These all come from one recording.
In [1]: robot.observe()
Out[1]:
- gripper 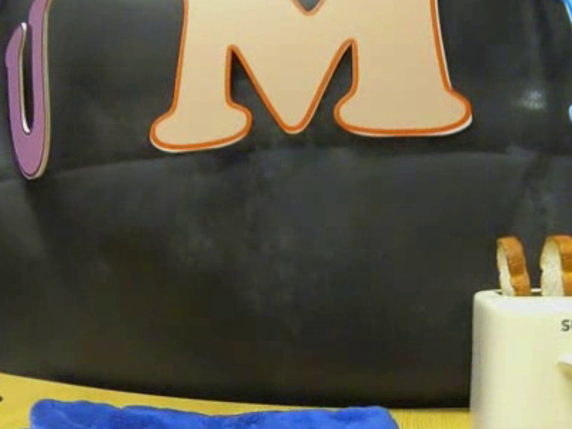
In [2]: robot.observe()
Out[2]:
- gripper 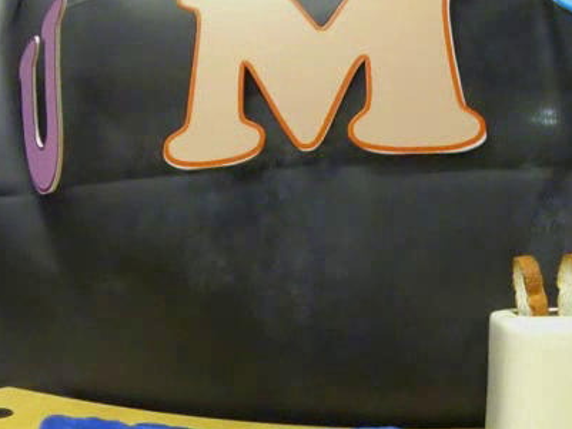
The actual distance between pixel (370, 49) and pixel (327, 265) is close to 30.7 centimeters.
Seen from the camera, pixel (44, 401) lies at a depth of 61.4 centimeters.
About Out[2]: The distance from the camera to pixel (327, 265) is 51.8 centimeters.
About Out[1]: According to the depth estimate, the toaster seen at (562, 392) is 23.1 centimeters from the camera.
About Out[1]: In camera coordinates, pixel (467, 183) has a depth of 48.7 centimeters.
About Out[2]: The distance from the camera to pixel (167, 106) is 59.4 centimeters.
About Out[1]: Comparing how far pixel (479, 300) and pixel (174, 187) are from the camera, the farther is pixel (174, 187).
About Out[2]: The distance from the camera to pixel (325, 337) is 51.8 centimeters.
